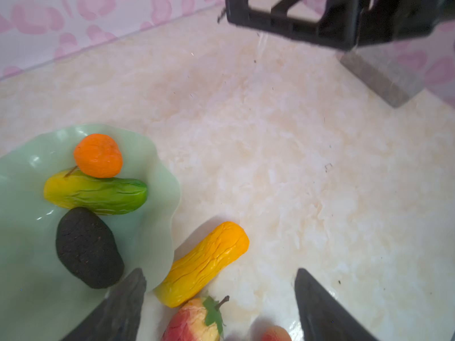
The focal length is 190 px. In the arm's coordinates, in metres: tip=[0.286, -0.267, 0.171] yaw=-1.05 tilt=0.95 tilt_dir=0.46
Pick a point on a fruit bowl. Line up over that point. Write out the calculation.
Fruit bowl: at (11, 207)
Where the gripper would land: (208, 279)
Error right in the image ≈ -0.226 m
Error up in the image ≈ 0.071 m
Image right, in the arm's axes = (cos(yaw), sin(yaw)) = (cos(-1.05), sin(-1.05)) = (0.498, -0.867)
Image up, in the arm's axes = (-sin(yaw), cos(yaw)) = (0.867, 0.498)
Move = error right × image right + error up × image up = -0.226 × (0.498, -0.867) + 0.071 × (0.867, 0.498) = (-0.051, 0.231) m
Goal = tip + move = (0.286, -0.267) + (-0.051, 0.231) = (0.235, -0.036) m
Length of the move = √((-0.051)² + 0.231²) = 0.237 m
Lined up before moving (within 0.02 m)? 0.237 ≥ 0.02, so no
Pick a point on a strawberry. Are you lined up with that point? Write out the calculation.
Strawberry: at (191, 322)
Where the gripper would land: (208, 279)
Error right in the image ≈ -0.014 m
Error up in the image ≈ -0.033 m
Image right, in the arm's axes = (cos(yaw), sin(yaw)) = (cos(-1.05), sin(-1.05)) = (0.498, -0.867)
Image up, in the arm's axes = (-sin(yaw), cos(yaw)) = (0.867, 0.498)
Move = error right × image right + error up × image up = -0.014 × (0.498, -0.867) + (-0.033) × (0.867, 0.498) = (-0.036, -0.004) m
Goal = tip + move = (0.286, -0.267) + (-0.036, -0.004) = (0.250, -0.271) m
Length of the move = √((-0.036)² + (-0.004)²) = 0.036 m
Lined up (within 0.02 m)? 0.036 ≥ 0.02, so no
